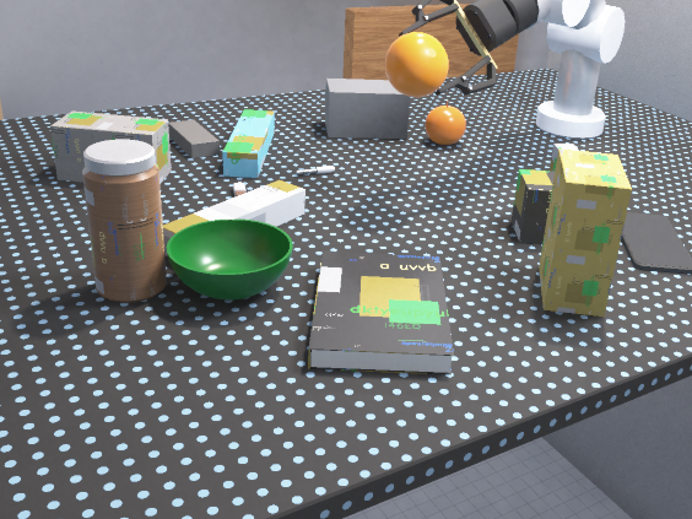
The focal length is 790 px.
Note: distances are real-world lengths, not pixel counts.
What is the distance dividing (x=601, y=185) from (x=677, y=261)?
234 mm

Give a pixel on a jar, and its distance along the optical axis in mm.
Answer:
(124, 220), 757 mm

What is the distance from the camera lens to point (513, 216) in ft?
3.285

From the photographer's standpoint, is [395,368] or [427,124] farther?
[427,124]

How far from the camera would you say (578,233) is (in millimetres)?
773

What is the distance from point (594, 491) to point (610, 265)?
1.279 m

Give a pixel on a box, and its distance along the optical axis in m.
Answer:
(248, 144), 1.118 m

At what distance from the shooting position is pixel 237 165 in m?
1.096

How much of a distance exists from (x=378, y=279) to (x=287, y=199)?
0.671 feet

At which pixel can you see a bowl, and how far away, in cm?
(230,255), 87.3 cm

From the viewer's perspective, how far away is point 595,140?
132.2cm

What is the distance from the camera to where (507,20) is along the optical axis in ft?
3.334

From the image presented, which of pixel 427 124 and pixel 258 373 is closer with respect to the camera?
pixel 258 373

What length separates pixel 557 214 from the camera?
0.787 meters

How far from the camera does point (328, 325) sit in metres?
0.740

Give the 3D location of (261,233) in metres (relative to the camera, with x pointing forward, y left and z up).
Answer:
(0.870, 0.091, 0.028)

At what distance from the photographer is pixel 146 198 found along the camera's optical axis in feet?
2.490

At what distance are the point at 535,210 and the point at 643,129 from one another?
22.82 inches

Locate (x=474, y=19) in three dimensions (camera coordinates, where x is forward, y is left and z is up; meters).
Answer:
(1.009, -0.166, 0.312)
